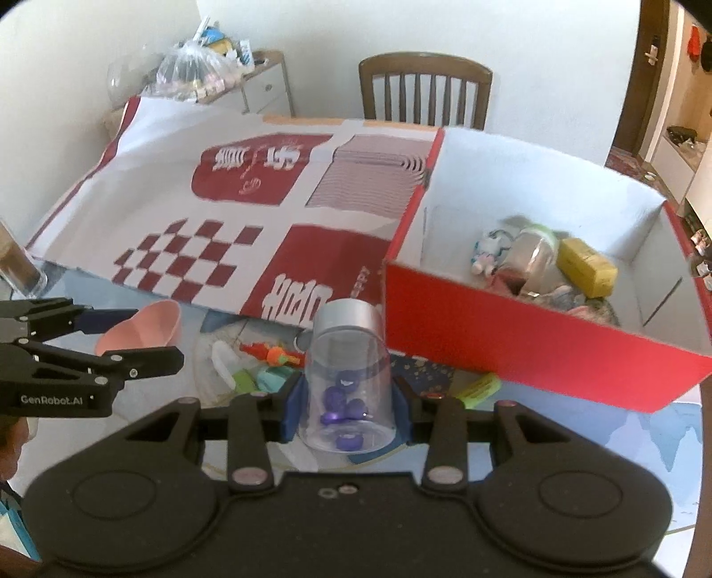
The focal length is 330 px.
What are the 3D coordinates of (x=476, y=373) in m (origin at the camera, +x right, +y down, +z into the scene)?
(0.107, 0.058, 0.259)

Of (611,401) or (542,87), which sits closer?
(611,401)

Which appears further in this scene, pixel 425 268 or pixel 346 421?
pixel 425 268

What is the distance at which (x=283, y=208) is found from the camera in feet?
1.338

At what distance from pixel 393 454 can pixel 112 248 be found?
485 millimetres

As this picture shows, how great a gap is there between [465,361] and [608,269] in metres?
0.174

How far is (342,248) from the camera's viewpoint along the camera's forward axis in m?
0.347

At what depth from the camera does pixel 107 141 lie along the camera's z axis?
71.9 centimetres

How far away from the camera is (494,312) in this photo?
185 mm

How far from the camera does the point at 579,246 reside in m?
0.285

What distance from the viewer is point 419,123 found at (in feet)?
3.608

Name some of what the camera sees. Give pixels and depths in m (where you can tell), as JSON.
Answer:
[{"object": "clear jar", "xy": [346, 382]}, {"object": "red box", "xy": [534, 324], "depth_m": 0.177}]

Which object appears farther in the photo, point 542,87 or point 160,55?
point 542,87

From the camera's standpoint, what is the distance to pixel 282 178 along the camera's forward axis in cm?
45.2

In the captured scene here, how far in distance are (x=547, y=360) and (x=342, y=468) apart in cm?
16.9

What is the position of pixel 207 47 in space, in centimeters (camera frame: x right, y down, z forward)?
(-41.4, -74.9, 68.8)

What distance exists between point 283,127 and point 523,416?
646 mm

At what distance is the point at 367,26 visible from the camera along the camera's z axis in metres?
0.853
